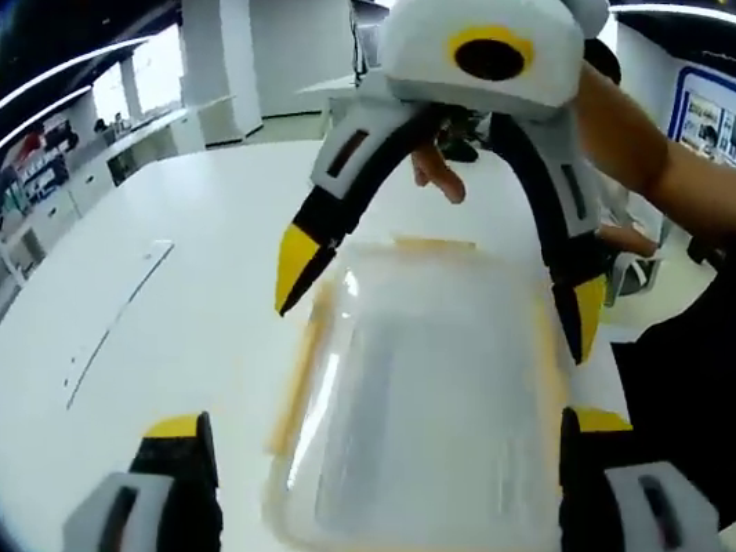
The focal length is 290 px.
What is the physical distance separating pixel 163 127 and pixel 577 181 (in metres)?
2.908

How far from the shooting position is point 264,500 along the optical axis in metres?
0.151

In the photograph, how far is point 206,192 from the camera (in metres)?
0.511

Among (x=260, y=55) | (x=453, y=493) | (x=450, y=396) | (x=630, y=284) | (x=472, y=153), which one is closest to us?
(x=453, y=493)

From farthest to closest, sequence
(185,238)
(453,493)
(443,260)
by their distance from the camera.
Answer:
(185,238), (443,260), (453,493)

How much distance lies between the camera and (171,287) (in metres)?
0.312

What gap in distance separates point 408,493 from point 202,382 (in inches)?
7.66

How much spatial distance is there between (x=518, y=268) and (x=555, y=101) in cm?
25.7

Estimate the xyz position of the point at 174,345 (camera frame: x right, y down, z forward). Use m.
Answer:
(-0.203, 0.071, 0.249)

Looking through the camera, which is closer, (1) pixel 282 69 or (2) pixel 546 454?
(2) pixel 546 454

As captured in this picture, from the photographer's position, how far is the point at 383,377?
22.5 cm

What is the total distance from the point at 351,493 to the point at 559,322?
0.252m

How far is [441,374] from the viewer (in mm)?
224

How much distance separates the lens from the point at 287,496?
15.5 cm

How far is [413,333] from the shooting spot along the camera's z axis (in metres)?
0.255

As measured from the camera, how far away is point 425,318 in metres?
0.268

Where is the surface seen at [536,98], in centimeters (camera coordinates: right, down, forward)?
(6.7, -7.3, 8.7)

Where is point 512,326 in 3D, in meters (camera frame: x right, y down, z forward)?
(0.139, 0.048, 0.253)

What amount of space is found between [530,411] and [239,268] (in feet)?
1.119

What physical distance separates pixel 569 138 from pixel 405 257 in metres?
0.235

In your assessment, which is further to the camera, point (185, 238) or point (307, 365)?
point (185, 238)

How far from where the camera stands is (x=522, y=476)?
5.96 inches

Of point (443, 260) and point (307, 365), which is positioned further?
point (443, 260)
